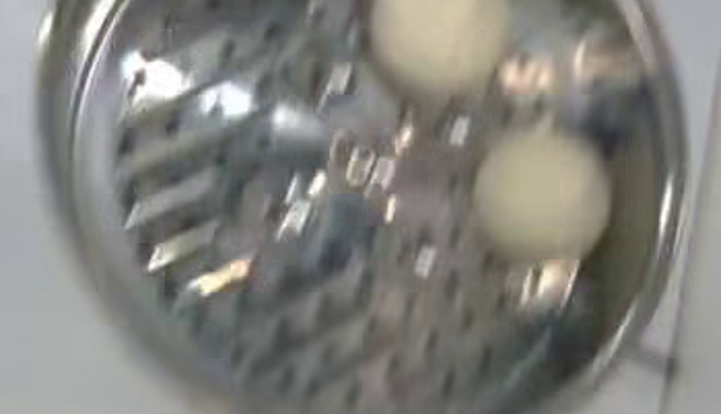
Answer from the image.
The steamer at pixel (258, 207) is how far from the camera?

~34.5 cm.

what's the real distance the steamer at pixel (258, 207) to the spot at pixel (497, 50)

~14.9 cm.

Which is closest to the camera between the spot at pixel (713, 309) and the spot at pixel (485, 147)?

The spot at pixel (485, 147).

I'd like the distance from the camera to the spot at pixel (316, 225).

~35.2 cm.

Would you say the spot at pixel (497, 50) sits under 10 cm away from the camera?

No.

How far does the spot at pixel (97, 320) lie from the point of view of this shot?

~44.9 cm.

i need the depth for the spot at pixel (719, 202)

~58.9 cm.

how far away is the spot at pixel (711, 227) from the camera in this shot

~58.3 cm.

